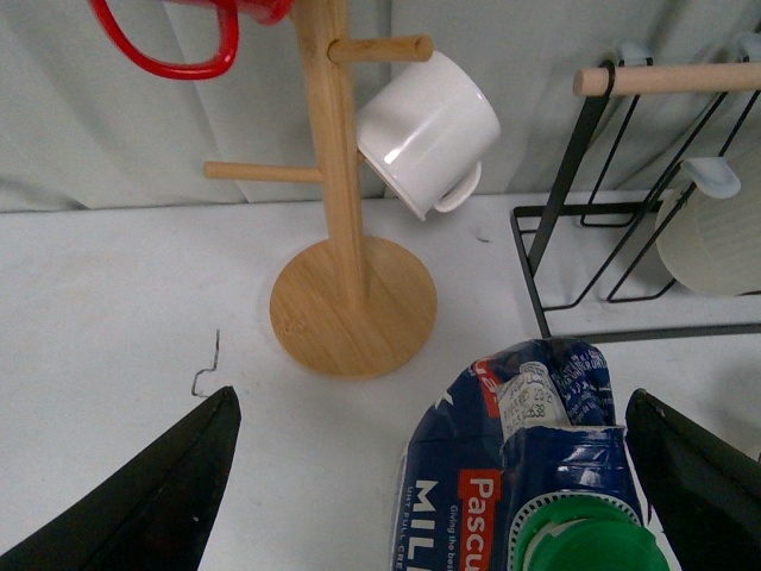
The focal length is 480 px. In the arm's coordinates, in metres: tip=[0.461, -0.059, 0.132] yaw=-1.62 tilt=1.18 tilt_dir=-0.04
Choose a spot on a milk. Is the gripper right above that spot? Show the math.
Milk: at (523, 477)
Going straight down, the gripper lands at: (399, 508)
Offset right in the image ~ 0.024 m
Offset up in the image ~ -0.013 m, ignoring height (the point only appears above the landing spot because of the viewpoint)
Image right, in the arm's axes = (cos(yaw), sin(yaw)) = (cos(-1.62), sin(-1.62)) = (-0.049, -0.999)
Image up, in the arm's axes = (-sin(yaw), cos(yaw)) = (0.999, -0.049)
Move = offset right * image right + offset up * image up = 0.024 * (-0.049, -0.999) + (-0.013) * (0.999, -0.049) = (-0.014, -0.023) m
Goal = tip + move = (0.461, -0.059) + (-0.014, -0.023) = (0.447, -0.082) m
Distance to move = sqrt((-0.014)**2 + (-0.023)**2) = 0.027 m
Lined up (within 0.02 m)? 0.027 >= 0.02, so no
